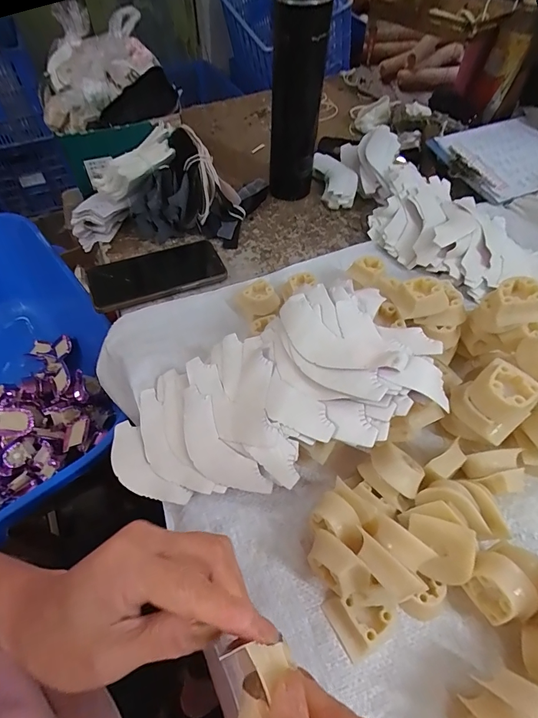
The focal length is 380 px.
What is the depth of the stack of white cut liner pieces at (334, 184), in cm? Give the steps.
Opposite edges: (332, 157), (332, 210)
Physical size across the view ~ 8.0 cm
Apparent size = 210 - 157 = 53 px
Distance from the camera = focal length * physical size / apparent size = 380 * 8.0 / 53 = 57.4 cm
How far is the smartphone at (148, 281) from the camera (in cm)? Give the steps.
Opposite edges: (90, 292), (221, 259)
Physical size across the view ~ 16.7 cm
Apparent size = sqrt((221 - 90)**2 + (292 - 259)**2) = 135 px
Distance from the camera = focal length * physical size / apparent size = 380 * 16.7 / 135 = 47.0 cm
